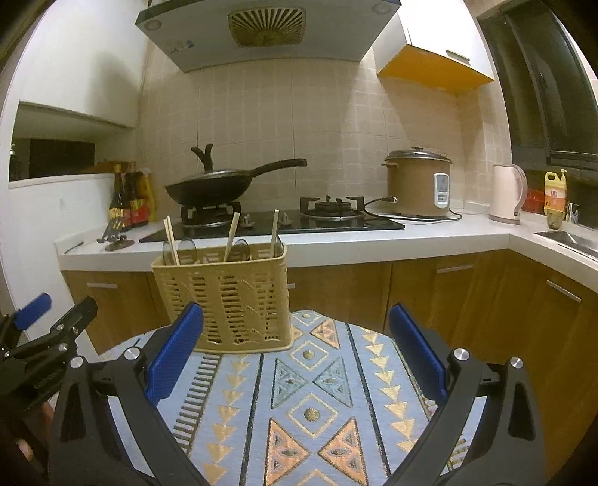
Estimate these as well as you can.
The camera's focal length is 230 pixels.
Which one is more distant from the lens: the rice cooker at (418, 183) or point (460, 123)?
point (460, 123)
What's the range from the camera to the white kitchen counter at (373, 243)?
roughly 46.7 cm
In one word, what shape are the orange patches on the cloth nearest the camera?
triangular
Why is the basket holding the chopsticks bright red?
It isn't red; it's beige.
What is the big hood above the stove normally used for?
removing smoke and cooking fumes
